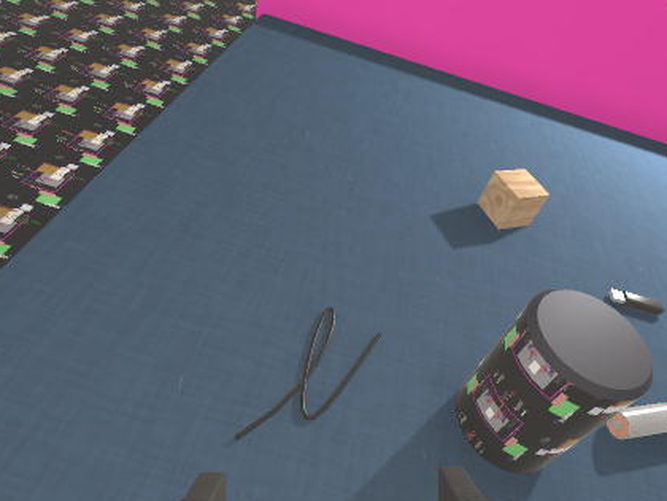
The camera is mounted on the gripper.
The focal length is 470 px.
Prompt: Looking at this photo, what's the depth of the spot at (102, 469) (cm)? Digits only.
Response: 26.1

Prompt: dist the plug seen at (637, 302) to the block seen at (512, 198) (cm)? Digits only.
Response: 15.5

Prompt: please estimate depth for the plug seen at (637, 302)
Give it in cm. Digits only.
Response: 44.6

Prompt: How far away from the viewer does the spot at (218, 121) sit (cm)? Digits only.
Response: 52.4

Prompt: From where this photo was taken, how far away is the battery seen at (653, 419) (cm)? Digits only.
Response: 33.8

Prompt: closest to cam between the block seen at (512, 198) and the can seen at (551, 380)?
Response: can

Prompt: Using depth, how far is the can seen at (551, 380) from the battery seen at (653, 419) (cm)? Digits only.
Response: 16.3

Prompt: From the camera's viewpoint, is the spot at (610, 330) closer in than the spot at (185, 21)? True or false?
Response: true

